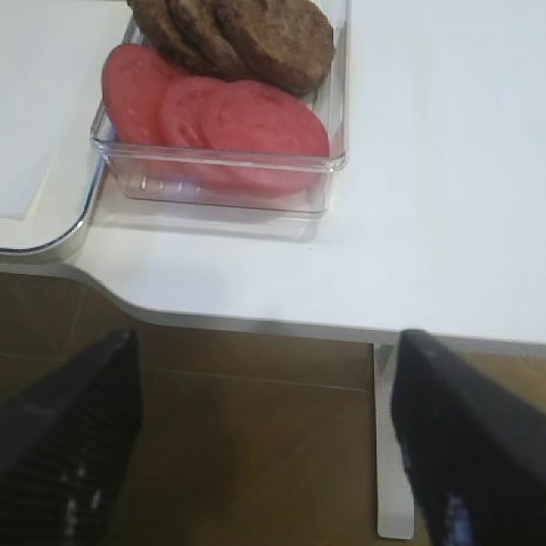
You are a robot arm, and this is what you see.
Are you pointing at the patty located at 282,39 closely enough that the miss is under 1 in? Nope.
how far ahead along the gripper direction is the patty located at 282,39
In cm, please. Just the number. 26.8
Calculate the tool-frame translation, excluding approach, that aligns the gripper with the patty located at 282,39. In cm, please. right by 1.0 / up by 6.6
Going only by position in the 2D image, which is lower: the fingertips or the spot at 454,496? The spot at 454,496.
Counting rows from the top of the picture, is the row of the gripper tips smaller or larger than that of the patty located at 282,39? Larger.
